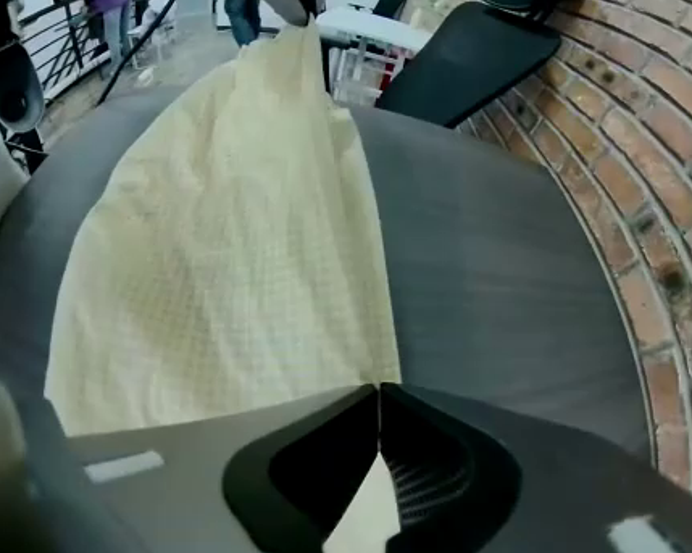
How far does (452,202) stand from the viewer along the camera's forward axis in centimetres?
24.2

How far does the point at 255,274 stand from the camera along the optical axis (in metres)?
0.161

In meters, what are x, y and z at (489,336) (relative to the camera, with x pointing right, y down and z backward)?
(0.115, 0.050, -0.173)

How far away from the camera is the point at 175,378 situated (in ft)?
0.409

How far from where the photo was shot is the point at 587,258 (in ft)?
0.810

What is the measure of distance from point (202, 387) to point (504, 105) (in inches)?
31.25

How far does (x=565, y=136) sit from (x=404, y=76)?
53.6 centimetres

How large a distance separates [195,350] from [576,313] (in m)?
0.349

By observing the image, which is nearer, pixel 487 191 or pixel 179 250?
pixel 179 250

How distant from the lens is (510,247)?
0.225 meters

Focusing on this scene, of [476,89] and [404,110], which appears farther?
[404,110]

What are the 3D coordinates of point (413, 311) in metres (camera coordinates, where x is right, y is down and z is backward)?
(0.050, 0.027, -0.175)

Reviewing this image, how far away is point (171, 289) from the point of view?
146 mm

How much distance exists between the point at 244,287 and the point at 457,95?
55.5 centimetres

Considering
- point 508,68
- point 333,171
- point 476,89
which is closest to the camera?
point 333,171

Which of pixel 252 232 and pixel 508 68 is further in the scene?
pixel 508 68

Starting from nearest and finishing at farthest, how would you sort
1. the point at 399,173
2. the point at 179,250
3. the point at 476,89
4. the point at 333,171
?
1. the point at 179,250
2. the point at 333,171
3. the point at 399,173
4. the point at 476,89

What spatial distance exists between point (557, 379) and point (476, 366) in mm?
93

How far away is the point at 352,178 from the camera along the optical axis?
0.220 meters

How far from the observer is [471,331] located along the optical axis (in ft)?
0.569

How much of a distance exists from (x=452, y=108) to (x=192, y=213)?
0.518 metres

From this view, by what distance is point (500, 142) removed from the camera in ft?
1.615

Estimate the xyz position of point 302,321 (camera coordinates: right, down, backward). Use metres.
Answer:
(-0.028, 0.028, -0.153)
